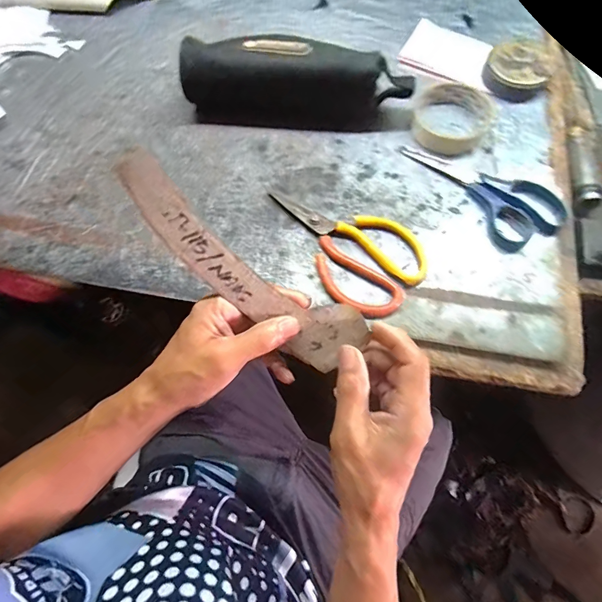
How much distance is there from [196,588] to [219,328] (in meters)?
0.183

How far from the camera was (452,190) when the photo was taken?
398mm

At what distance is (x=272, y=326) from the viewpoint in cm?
27.5

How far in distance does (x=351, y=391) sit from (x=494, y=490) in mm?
1088

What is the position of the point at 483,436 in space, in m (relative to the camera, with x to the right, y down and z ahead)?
(0.534, 0.396, 1.091)

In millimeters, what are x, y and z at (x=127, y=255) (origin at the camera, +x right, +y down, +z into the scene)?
(-183, -48, 392)

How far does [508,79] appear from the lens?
423 mm

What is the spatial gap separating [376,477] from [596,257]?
0.323 metres

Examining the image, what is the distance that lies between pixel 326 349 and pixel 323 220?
0.152m

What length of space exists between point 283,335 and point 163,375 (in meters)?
0.092

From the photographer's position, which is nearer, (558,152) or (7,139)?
(558,152)

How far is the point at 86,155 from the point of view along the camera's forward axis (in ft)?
1.445

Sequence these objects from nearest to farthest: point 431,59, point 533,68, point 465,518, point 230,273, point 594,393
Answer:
point 230,273 → point 533,68 → point 431,59 → point 594,393 → point 465,518

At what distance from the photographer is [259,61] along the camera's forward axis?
399 mm

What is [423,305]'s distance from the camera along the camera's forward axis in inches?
13.88

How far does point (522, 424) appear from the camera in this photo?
105.8cm

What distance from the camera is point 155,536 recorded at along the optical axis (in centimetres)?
31.2

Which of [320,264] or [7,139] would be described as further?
[7,139]

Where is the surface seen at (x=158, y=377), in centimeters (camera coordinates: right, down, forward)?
(-10.4, 5.6, 27.2)

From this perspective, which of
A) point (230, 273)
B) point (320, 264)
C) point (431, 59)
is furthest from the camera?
point (431, 59)

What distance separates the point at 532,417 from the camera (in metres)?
1.044

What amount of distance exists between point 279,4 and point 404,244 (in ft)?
1.301
